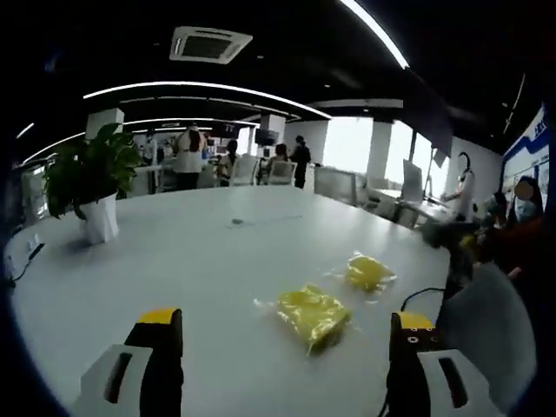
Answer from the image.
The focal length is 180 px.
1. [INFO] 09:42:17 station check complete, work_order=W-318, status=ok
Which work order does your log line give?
Work order W-318
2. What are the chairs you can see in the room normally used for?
They are normally used for people to sit on.
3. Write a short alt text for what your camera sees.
A wide-angle view across a white table in an office, with two yellow items in clear plastic wrapping and people in the background.
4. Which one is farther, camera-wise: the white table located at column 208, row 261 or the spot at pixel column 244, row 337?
The white table located at column 208, row 261
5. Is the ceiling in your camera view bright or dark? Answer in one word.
Dark
